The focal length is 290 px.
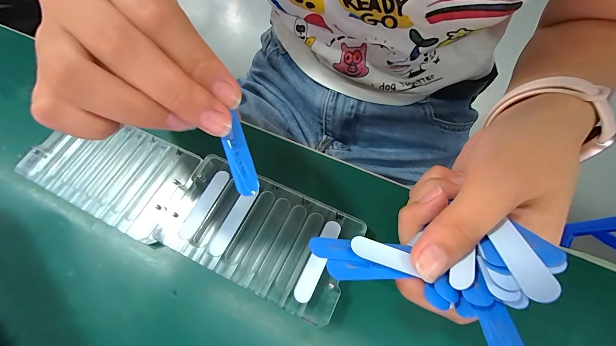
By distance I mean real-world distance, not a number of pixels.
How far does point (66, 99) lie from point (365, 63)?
0.244 m

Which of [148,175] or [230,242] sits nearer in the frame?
[230,242]

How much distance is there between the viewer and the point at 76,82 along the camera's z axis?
0.330 ft

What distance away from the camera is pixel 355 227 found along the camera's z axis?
0.193 metres

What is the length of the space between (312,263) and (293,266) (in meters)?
0.011

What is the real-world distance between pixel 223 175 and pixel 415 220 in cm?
12.9

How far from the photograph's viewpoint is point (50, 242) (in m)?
0.204

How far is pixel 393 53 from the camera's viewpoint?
0.256 meters

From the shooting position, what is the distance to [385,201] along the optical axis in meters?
0.200

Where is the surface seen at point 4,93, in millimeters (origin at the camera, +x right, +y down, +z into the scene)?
(-274, -72, 266)

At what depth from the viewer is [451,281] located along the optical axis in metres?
0.118

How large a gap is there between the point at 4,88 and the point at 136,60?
27.4 centimetres

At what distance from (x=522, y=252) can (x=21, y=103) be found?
1.241ft

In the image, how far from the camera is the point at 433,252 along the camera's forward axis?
11.9 cm

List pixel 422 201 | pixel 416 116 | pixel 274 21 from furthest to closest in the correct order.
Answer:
pixel 274 21 > pixel 416 116 > pixel 422 201

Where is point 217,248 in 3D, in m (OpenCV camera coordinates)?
(-0.056, 0.047, 0.183)

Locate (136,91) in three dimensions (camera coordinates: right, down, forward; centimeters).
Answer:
(-6.4, -3.0, 11.0)

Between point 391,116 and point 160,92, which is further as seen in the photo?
point 391,116

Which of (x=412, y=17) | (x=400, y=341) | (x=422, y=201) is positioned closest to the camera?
(x=422, y=201)

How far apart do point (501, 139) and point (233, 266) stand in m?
0.157

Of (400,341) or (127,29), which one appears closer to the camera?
(127,29)

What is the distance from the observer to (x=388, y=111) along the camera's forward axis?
0.318 meters

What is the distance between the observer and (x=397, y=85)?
0.969ft
